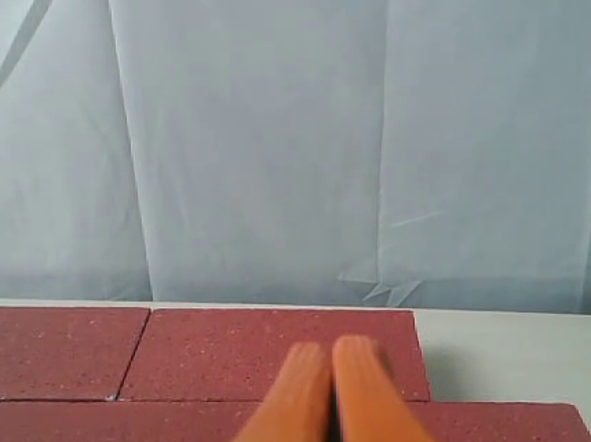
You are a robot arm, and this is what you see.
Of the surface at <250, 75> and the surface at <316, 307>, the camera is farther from the surface at <316, 307>.
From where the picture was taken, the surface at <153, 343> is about 57.9 cm away.
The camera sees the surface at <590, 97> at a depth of 62.6 cm.
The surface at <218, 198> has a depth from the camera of 70.3 cm.
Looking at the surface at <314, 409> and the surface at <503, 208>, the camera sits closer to the surface at <314, 409>.
